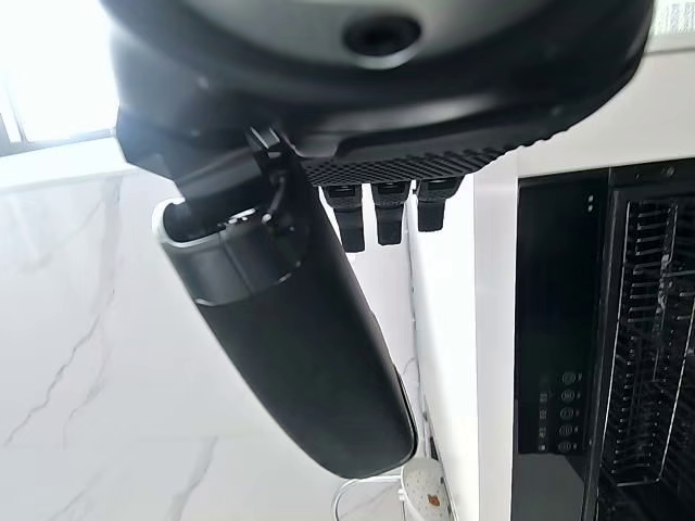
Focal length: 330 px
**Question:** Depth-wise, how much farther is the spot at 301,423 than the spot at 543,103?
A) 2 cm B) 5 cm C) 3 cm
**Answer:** C

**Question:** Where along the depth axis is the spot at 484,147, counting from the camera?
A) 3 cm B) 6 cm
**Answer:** B

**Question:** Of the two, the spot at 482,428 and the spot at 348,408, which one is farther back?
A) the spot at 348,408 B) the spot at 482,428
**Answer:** B

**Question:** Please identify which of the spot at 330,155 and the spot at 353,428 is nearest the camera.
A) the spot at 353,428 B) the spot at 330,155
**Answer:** B

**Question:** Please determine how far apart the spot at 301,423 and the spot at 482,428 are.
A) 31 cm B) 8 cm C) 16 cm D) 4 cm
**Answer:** A

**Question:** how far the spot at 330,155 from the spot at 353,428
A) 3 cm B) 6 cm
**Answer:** B

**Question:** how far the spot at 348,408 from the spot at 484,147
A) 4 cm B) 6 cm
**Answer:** B

